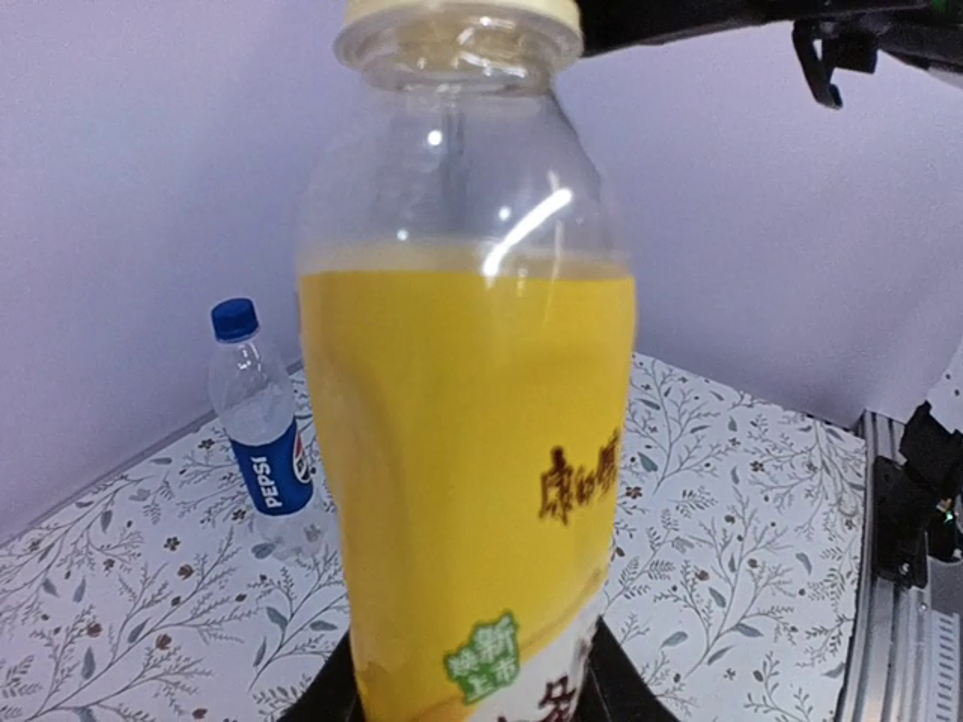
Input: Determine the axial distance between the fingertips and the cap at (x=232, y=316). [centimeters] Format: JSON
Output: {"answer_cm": 22.1}
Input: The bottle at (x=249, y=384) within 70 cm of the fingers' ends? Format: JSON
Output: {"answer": true}
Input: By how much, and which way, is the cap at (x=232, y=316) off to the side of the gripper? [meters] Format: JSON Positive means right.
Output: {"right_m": -0.157}
